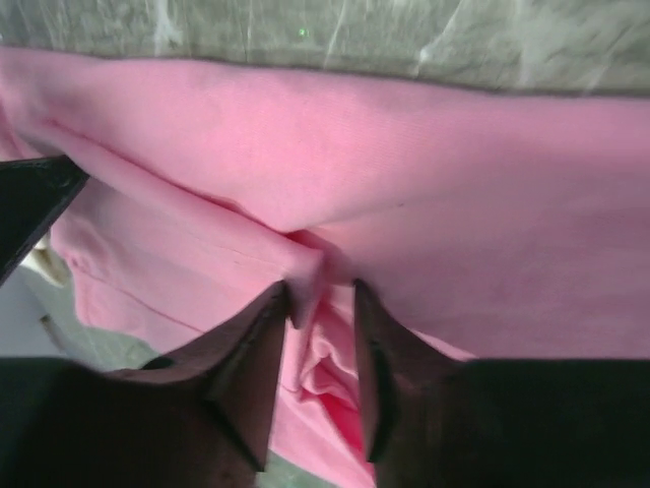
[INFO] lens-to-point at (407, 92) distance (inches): 3.7
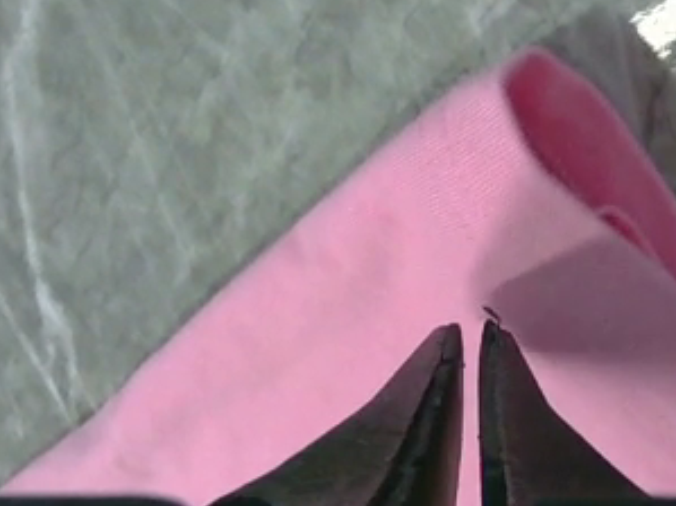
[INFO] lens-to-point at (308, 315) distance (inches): 7.9
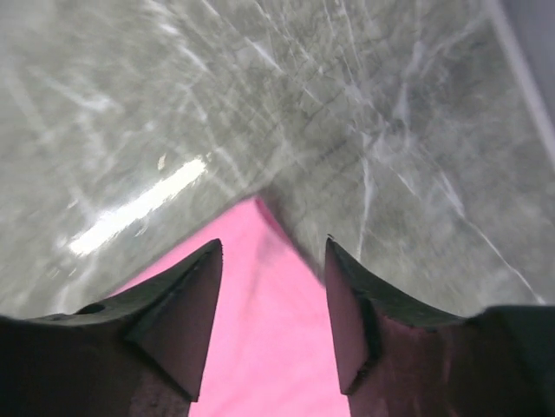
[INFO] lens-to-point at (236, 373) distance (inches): 9.6
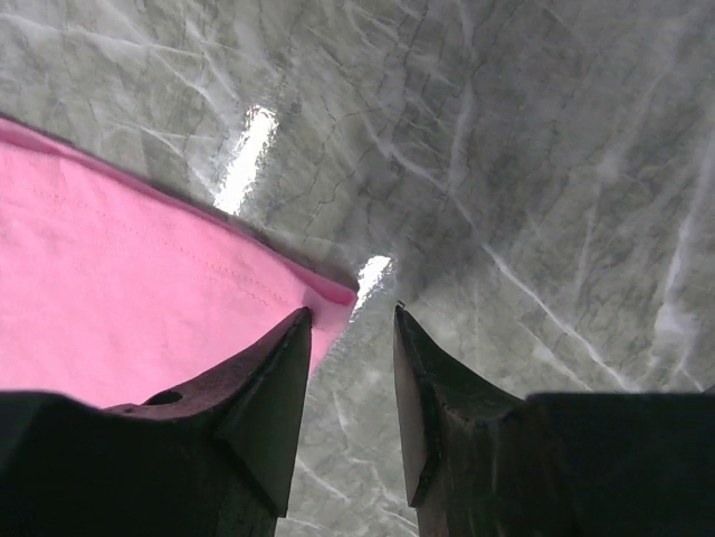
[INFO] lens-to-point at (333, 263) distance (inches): 5.9
